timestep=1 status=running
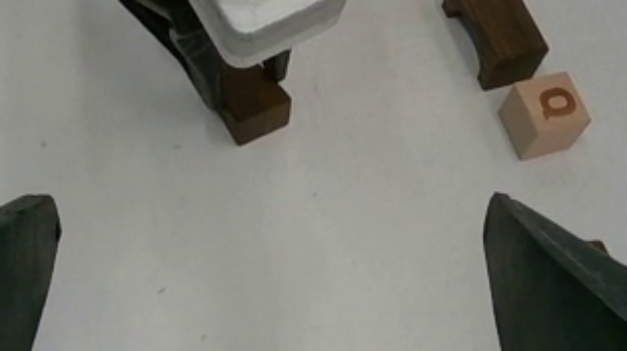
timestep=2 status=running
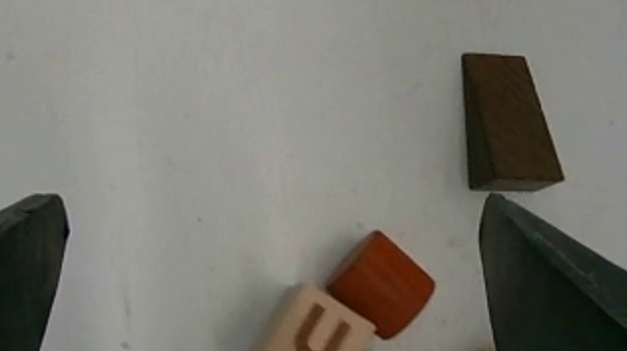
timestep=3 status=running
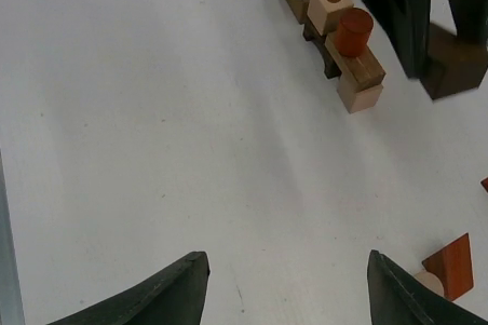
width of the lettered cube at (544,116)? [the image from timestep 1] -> 1.5 inches.
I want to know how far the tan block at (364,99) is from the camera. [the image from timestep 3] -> 15.7 inches.
